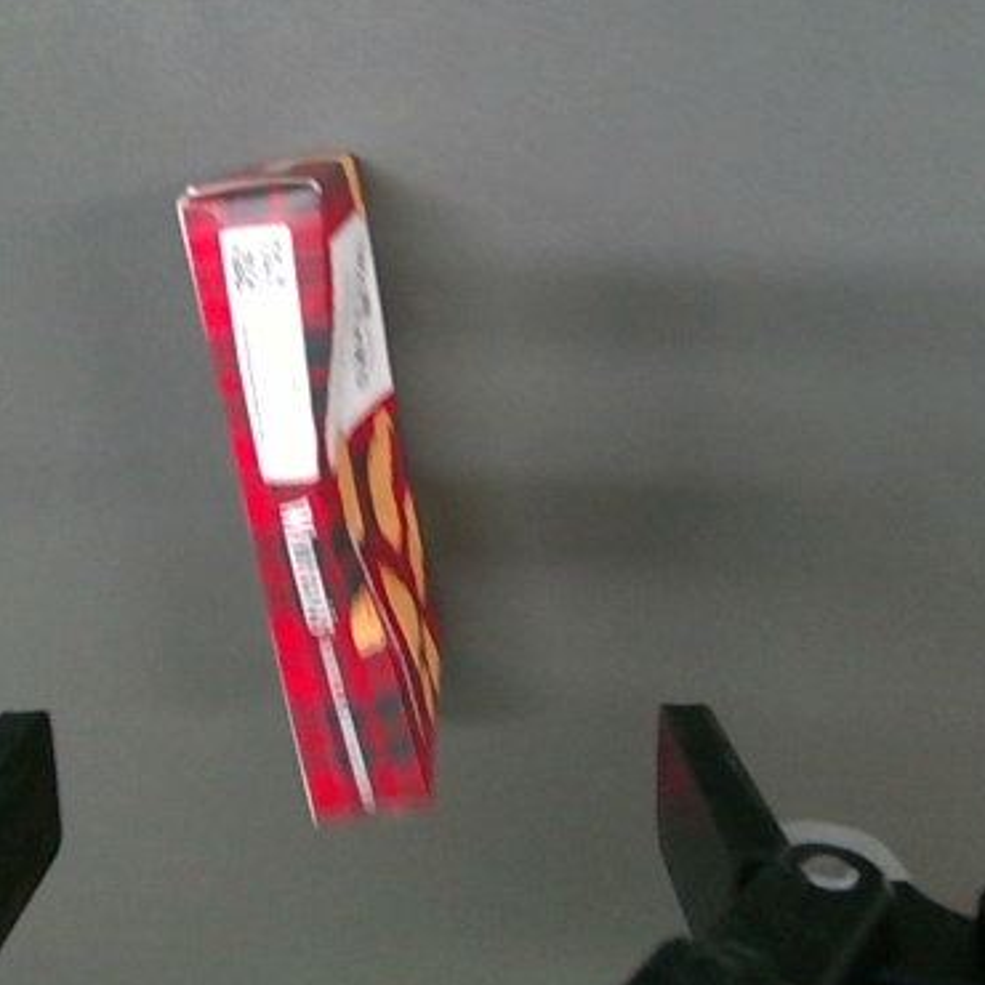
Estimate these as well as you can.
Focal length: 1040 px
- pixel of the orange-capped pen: not in view
- box in frame: yep
